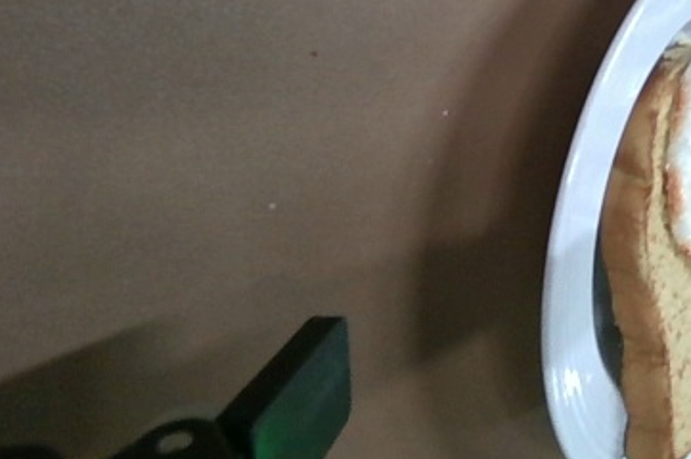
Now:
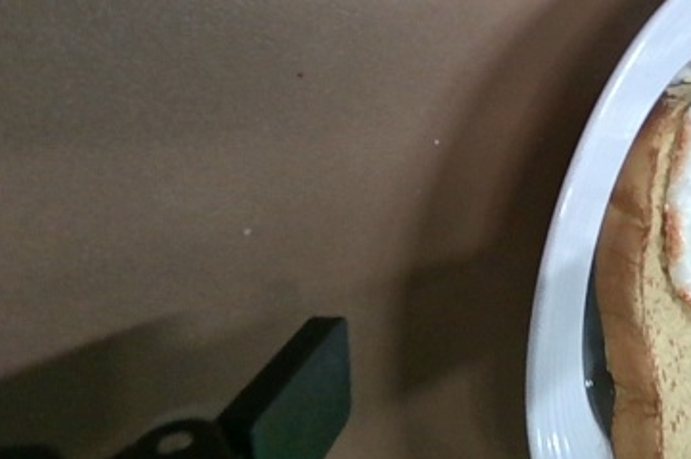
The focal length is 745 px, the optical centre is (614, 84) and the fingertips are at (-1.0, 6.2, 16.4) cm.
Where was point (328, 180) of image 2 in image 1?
[344, 154]
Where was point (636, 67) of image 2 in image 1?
[634, 34]
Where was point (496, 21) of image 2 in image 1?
out of view
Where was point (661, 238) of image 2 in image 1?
[662, 196]
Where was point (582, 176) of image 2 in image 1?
[587, 143]
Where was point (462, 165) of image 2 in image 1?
[470, 135]
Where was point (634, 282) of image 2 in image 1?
[638, 239]
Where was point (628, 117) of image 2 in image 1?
[628, 84]
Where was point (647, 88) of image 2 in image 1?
[646, 54]
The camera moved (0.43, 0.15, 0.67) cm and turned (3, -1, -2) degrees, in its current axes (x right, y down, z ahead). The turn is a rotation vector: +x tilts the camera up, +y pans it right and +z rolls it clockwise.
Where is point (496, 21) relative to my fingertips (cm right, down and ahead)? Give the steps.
In image 1: out of view, so can't triangulate
Depth by eye ~ 21.3 cm
Right of the camera = (x - centre x) * depth / focal length = (496 - 614) * 21.3 / 745 = -3.4 cm
Down from the camera = (y - centre y) * depth / focal length = (21 - 84) * 21.3 / 745 = -1.8 cm
From the fingertips = (right, down, depth) - fingertips = (-3.4, -1.8, 21.3) - (-1.0, 6.2, 16.4) = (-2.4, -8.0, 4.9) cm
Would closing now pinch that exact spot? no
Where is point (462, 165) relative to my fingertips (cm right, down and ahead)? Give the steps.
In image 1: (470, 135)
Lens distortion: small, but there's too little parallax to triangulate reliably
Depth by eye ~ 21.1 cm
Right of the camera = (x - centre x) * depth / focal length = (462 - 614) * 21.1 / 745 = -4.3 cm
Down from the camera = (y - centre y) * depth / focal length = (165 - 84) * 21.1 / 745 = 2.3 cm
From the fingertips = (right, down, depth) - fingertips = (-4.3, 2.3, 21.1) - (-1.0, 6.2, 16.4) = (-3.3, -3.9, 4.7) cm
Would closing now pinch that exact spot? no
